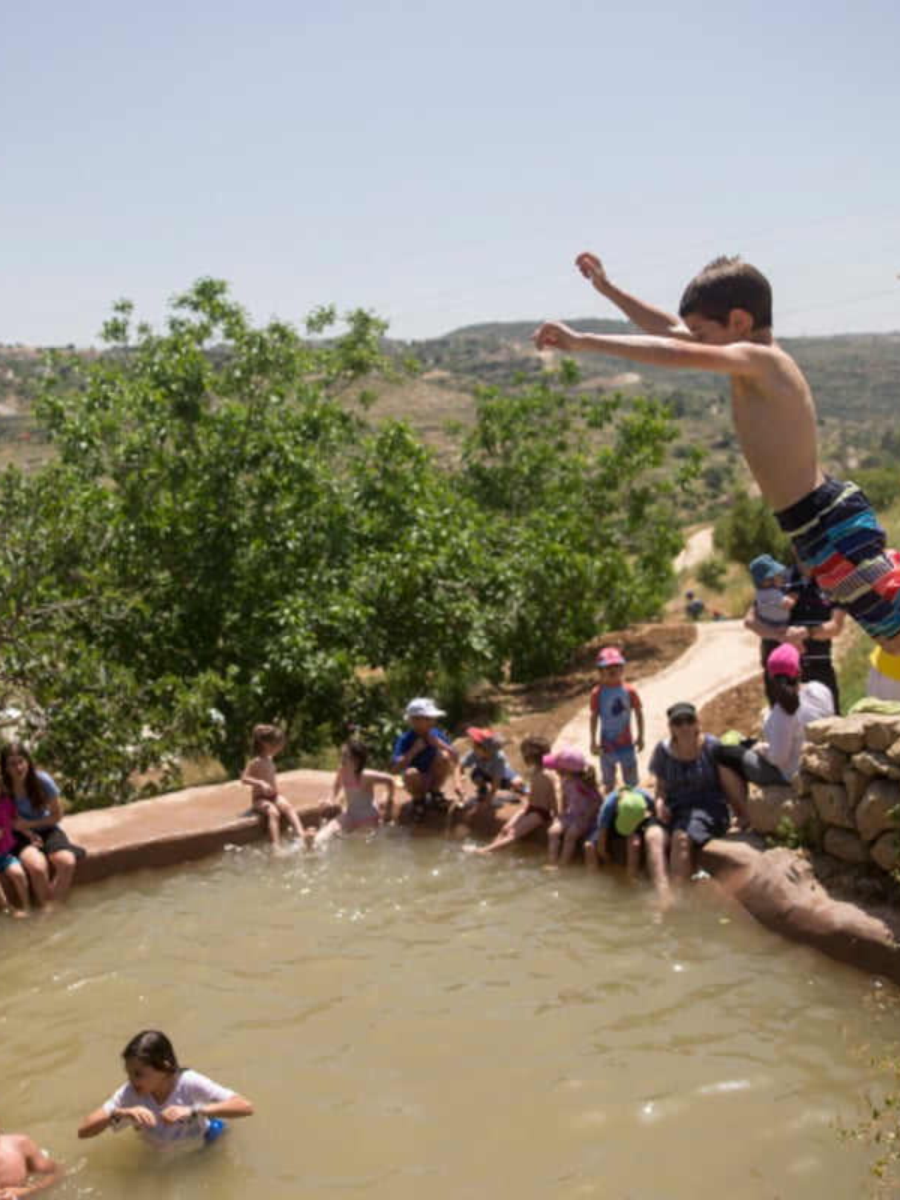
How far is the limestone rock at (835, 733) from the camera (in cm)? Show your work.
Endpoints: (806, 736), (864, 735)
Real size ≈ 33.1 cm
Size in pixels = √((864 - 806)² + (736 - 735)²) = 58 px
Focal length ≈ 1190 px
Depth = focal length × real size / size in pixels = 1190 × 33.1 / 58 = 679.1 cm
